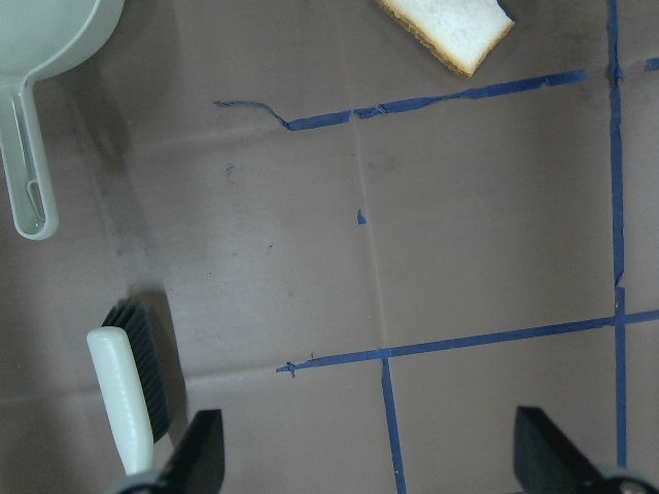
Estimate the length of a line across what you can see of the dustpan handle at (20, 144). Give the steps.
Real size ≈ 12.9 cm
Edges: (8, 84), (40, 238)
Apparent size = √((40 - 8)² + (238 - 84)²) = 157 px
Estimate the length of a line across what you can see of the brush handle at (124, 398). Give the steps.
Real size ≈ 3.4 cm
Edges: (105, 404), (142, 394)
Apparent size = √((142 - 105)² + (404 - 394)²) = 38 px
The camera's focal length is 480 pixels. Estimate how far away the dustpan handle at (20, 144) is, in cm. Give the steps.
Distance from the camera = focal length · real size / apparent size = 480 · 12.9 / 157 = 39.4 cm
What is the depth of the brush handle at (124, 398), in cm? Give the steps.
Distance from the camera = focal length · real size / apparent size = 480 · 3.4 / 38 = 42.9 cm
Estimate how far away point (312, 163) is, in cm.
44.9
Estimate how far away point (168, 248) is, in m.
0.474
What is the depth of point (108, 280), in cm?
48.4
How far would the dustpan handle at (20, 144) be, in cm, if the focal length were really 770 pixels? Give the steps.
Distance from the camera = focal length · real size / apparent size = 770 · 12.9 / 157 = 63.3 cm
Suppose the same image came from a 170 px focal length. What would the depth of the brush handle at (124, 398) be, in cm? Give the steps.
Distance from the camera = focal length · real size / apparent size = 170 · 3.4 / 38 = 15.2 cm
